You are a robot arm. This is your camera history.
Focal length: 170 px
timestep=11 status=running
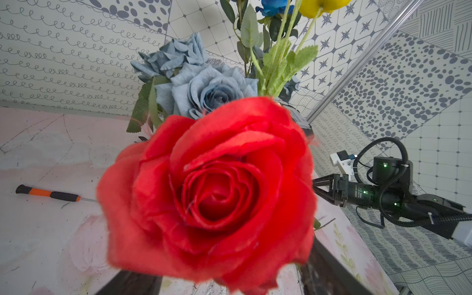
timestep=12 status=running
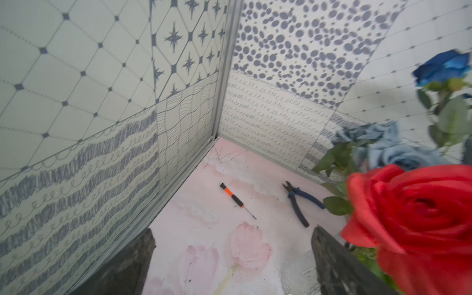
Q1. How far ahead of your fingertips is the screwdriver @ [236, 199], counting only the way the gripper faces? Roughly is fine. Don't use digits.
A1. thirty-two centimetres

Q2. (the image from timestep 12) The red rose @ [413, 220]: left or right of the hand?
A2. right

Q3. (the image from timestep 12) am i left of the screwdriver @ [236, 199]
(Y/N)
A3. Y

